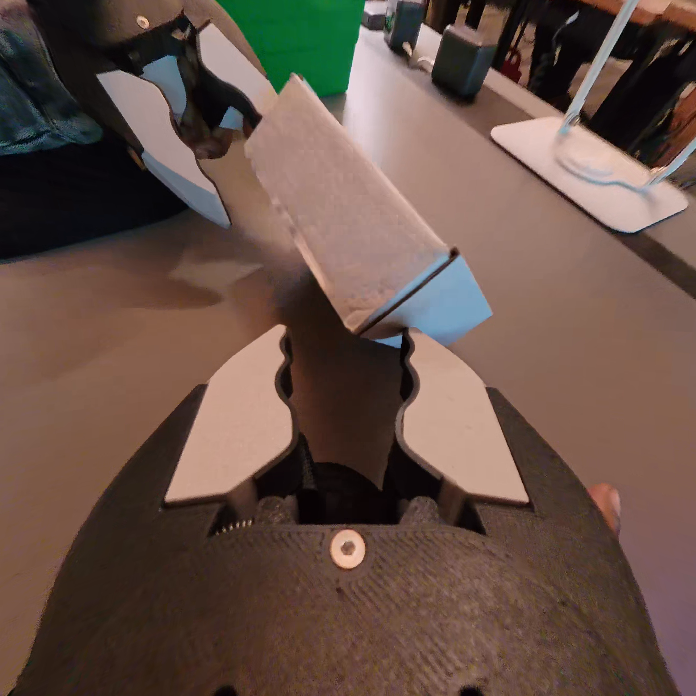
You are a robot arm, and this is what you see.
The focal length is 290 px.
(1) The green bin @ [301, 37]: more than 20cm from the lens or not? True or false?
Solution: True.
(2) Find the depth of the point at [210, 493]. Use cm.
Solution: Approx. 6.2cm.
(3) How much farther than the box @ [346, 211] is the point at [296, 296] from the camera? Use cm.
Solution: Approx. 9.3cm.
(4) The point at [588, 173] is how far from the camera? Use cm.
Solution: Approx. 36.5cm.
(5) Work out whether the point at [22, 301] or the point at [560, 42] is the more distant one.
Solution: The point at [560, 42].
